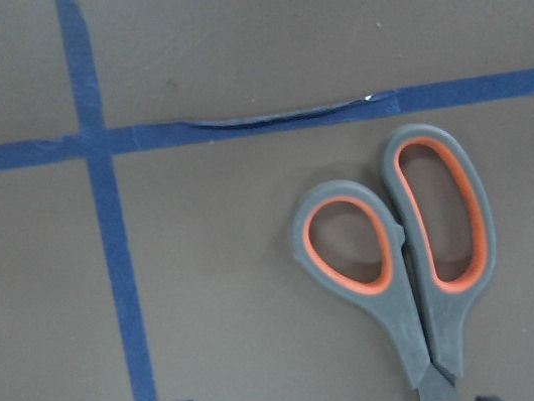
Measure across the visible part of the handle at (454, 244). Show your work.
Real span: about 3.7 cm
Opposite edges: (411, 257), (494, 234)
Span in the image = sqrt((494 - 411)^2 + (257 - 234)^2) = 86 px
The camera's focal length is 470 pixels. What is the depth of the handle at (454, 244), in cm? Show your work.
Depth = focal length * real span / span in the image = 470 * 3.7 / 86 = 20.2 cm
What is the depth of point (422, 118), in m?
0.186
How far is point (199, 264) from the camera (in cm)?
18.9
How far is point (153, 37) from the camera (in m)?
0.176
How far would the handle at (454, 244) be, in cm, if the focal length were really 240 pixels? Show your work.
Depth = focal length * real span / span in the image = 240 * 3.7 / 86 = 10.3 cm
